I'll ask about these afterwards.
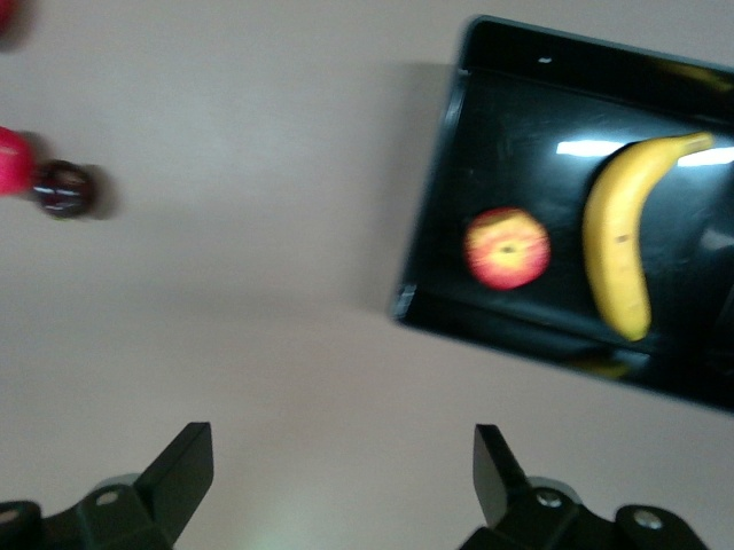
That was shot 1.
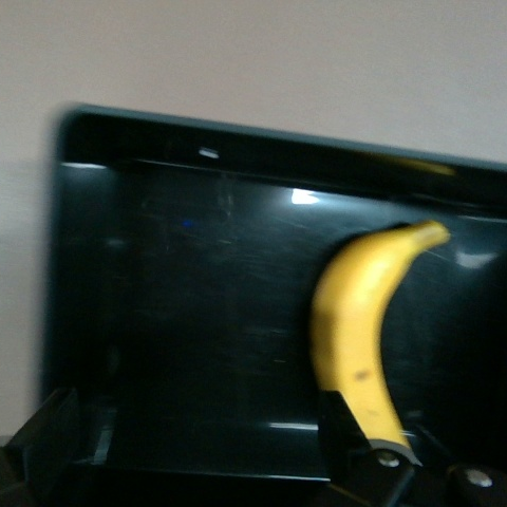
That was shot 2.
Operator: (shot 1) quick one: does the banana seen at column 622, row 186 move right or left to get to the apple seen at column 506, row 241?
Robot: left
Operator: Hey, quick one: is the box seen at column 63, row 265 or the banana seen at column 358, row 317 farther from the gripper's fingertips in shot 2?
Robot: banana
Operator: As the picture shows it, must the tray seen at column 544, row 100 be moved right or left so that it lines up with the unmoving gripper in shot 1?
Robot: left
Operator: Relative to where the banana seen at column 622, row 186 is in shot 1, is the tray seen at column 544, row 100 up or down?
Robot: up
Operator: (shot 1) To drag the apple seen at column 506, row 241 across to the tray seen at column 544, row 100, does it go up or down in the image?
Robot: up
